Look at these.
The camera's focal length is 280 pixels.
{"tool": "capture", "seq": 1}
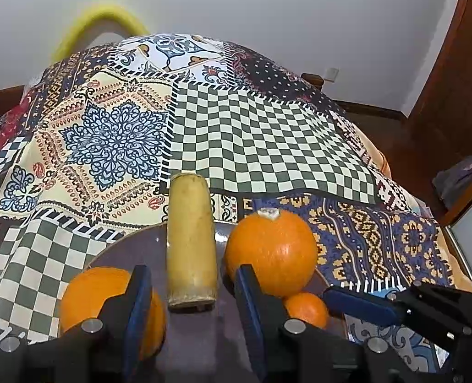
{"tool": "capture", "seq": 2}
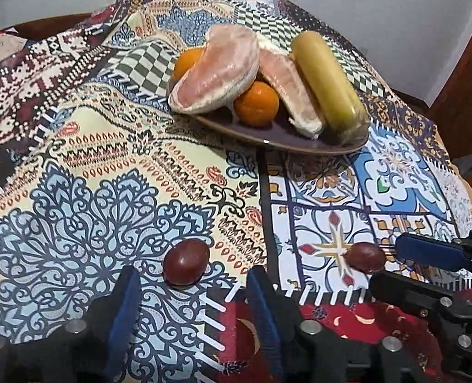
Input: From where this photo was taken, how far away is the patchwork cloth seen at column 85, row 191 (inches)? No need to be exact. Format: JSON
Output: {"answer_in": 6}
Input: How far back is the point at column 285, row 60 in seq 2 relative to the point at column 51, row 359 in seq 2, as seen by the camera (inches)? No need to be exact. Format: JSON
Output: {"answer_in": 7}
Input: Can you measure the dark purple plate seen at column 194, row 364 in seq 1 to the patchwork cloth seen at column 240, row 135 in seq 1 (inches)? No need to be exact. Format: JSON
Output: {"answer_in": 10}
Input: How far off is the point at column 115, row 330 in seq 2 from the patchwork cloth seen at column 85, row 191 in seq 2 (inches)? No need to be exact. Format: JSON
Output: {"answer_in": 4}
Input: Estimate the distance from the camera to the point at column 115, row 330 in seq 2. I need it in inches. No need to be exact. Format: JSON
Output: {"answer_in": 3}
